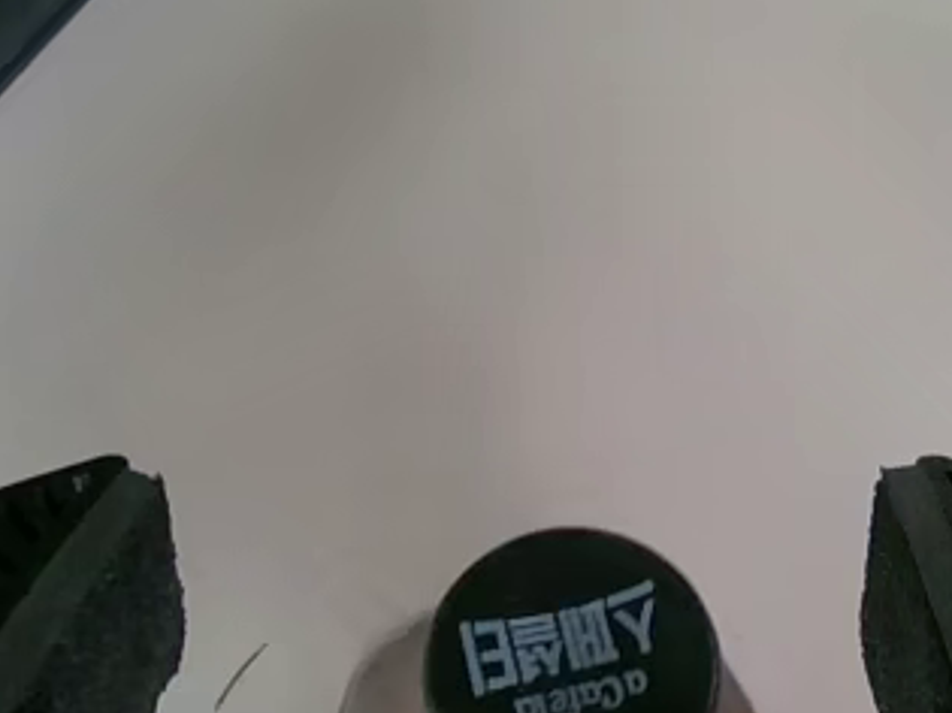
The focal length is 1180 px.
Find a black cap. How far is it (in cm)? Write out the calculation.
Pixel: (572, 645)
Edge pixels: (428, 693), (717, 671)
Size in the image = sqrt((717 - 428)**2 + (693 - 671)**2) = 290 px
Actual size ~ 3.7 cm
Distance = focal length * actual size / size in the image = 1180 * 3.7 / 290 = 15.1 cm
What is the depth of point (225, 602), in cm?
32.6
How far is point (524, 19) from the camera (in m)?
0.455
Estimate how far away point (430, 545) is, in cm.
33.9
